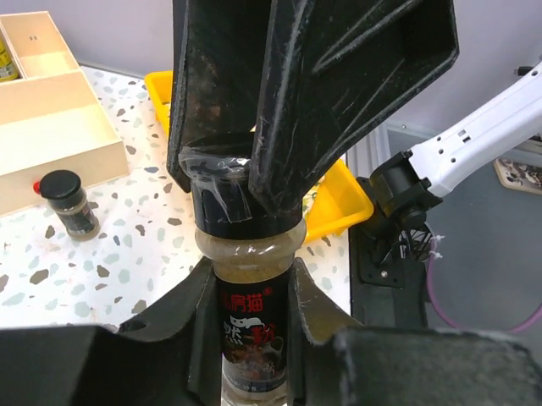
Find out if the surface at (50, 277) is farther than 60 cm from the camera -> no
Could you estimate how much farther the surface at (53, 314) is from the camera than the surface at (327, 308)? (Unit: centimetres) Roughly is fine. Use a full sentence. -> Behind the surface at (327, 308), at a greater camera distance, sits the surface at (53, 314), by 30 cm.
Which is further into the scene, the surface at (456, 107) or the surface at (246, 312)? Use a full sentence. -> Seen from the camera, of the surface at (456, 107) and the surface at (246, 312) the further one is the surface at (456, 107).
Depth of the surface at (227, 281) from the viewer? (Unit: centimetres) Roughly is fine. Use a full sentence. -> The camera is separated from the surface at (227, 281) by 11 cm.
What is the true 3D distance from the surface at (456, 107) to the surface at (327, 308)? (Unit: centimetres) Roughly is fine. Use a full sentence. -> The 3D distance between the surface at (456, 107) and the surface at (327, 308) comes to 72 cm.
Can you tell how far the surface at (215, 94) is from the camera? (Unit: centimetres) Roughly is fine. Use a full sentence. -> Seen from the camera, the surface at (215, 94) lies at a depth of 12 cm.
